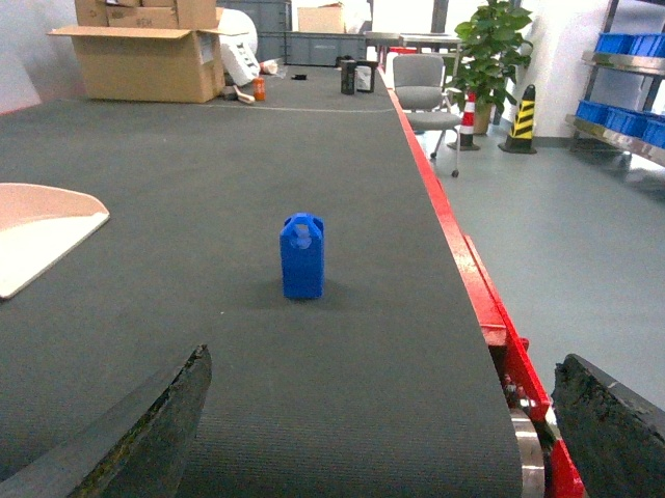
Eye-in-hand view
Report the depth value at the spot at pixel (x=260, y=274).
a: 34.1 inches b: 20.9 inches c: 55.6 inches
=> b: 20.9 inches
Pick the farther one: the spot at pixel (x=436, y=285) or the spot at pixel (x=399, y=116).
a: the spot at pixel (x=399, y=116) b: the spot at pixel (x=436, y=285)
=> a: the spot at pixel (x=399, y=116)
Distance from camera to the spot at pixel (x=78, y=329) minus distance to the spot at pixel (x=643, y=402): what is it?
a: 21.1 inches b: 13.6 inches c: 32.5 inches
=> b: 13.6 inches
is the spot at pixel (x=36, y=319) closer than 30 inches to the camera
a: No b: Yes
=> b: Yes
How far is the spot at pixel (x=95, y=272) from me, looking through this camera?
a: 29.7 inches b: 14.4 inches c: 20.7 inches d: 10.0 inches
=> c: 20.7 inches
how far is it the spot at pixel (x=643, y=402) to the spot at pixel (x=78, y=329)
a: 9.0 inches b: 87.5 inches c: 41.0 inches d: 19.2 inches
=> d: 19.2 inches
